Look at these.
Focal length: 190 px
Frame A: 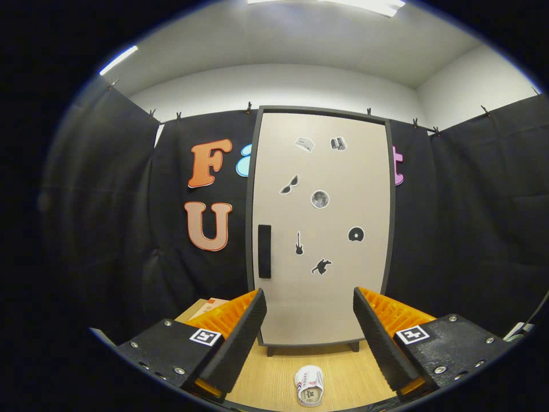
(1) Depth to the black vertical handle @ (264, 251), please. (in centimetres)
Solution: It's 39.7 centimetres away.
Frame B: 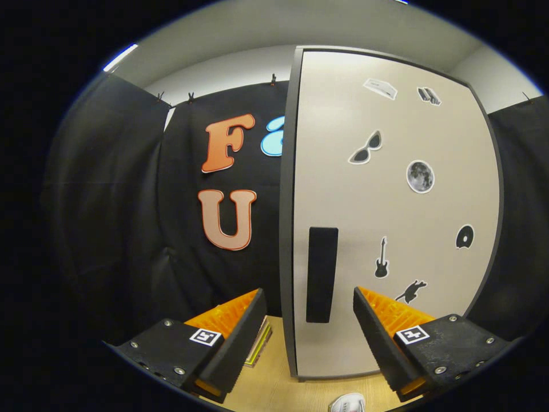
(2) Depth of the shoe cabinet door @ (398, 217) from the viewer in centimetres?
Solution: That's 17.6 centimetres.
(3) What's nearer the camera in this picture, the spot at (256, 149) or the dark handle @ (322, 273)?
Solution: That would be the dark handle @ (322, 273).
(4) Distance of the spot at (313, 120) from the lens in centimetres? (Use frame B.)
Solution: Somewhere near 19.4 centimetres.
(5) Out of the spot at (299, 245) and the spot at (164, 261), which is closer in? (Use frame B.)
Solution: The spot at (299, 245) is closest.
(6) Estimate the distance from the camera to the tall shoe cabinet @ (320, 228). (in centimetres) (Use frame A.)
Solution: 40.8 centimetres, roughly.
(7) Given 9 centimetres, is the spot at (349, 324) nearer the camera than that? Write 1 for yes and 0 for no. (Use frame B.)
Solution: 0
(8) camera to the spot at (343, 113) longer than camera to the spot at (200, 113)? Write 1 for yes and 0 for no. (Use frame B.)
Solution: 0
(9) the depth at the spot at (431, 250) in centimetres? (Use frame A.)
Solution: That's 82.2 centimetres.
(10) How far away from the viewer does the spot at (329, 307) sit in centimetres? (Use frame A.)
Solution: Roughly 39.7 centimetres from the viewpoint.
